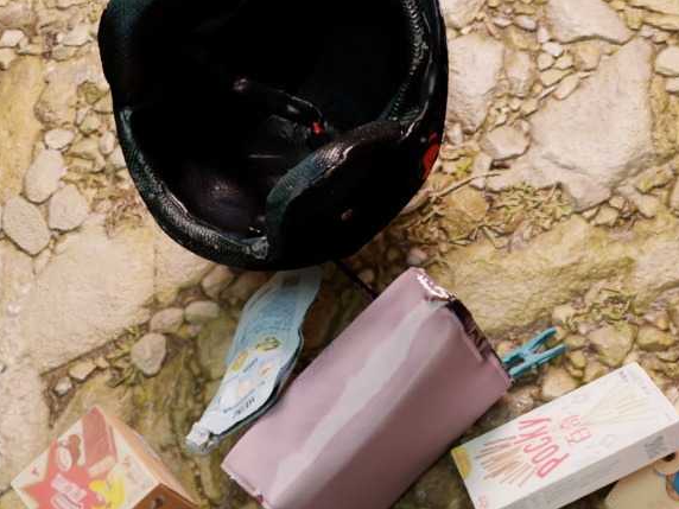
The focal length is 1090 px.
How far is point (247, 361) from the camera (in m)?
0.81
